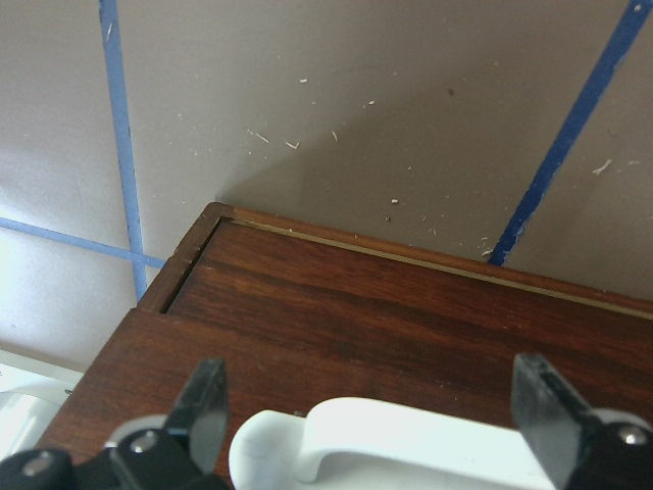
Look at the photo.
Q1. Is the surface at (377,137) further away from the camera than the surface at (467,17)? Answer in JSON.
A1. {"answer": true}

Q2. Can you tell how far the drawer seen at (407,316) is from the camera (centimeters)? Answer in JSON.
A2. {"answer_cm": 25.6}

Q3. The surface at (191,323) is how far from the camera (centimeters)? Answer in JSON.
A3. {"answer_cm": 23.0}

Q4. What is the distance between the drawer seen at (407,316) and the surface at (516,331), measured point to point (centimeters)? Answer in JSON.
A4. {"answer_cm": 6.2}

Q5. Guess how far the surface at (330,404) is from the lens. Give it in centimeters. Answer in JSON.
A5. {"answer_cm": 17.2}

Q6. Can you tell how far the surface at (308,390) is from the camera (centimeters)? Answer in JSON.
A6. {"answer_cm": 20.7}

Q7. What's the depth of the surface at (257,370) in this frame (centimeters)? Answer in JSON.
A7. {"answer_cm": 21.2}

Q8. does the camera sit more than 12 cm from the surface at (516,331)
Answer in JSON.
A8. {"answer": true}

